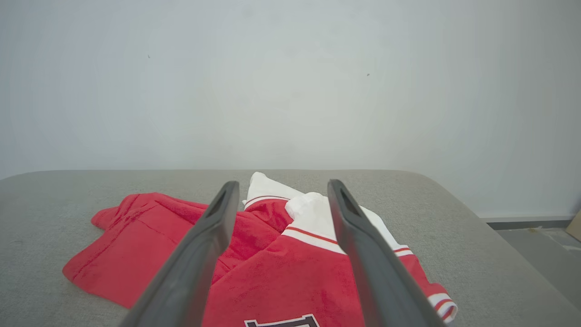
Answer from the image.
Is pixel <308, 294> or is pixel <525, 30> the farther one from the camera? Farther: pixel <525, 30>
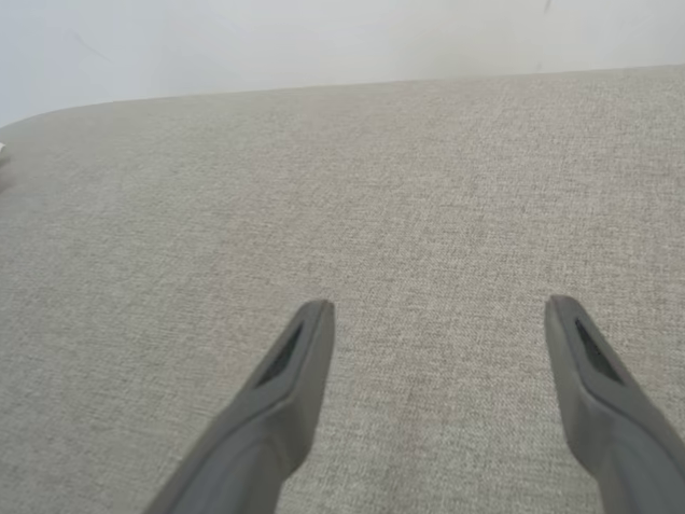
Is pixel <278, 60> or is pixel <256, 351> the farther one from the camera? Farther: pixel <278, 60>
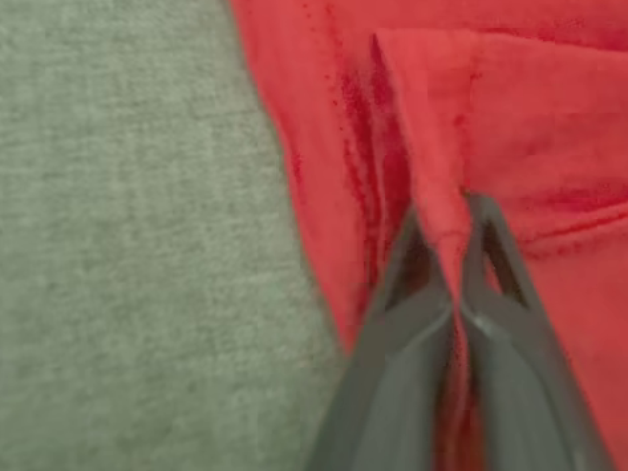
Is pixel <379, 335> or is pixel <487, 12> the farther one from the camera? Farther: pixel <487, 12>
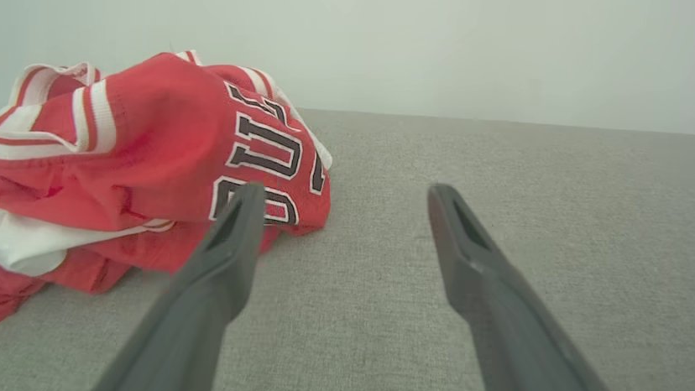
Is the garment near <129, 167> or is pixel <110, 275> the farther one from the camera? Farther: pixel <110, 275>
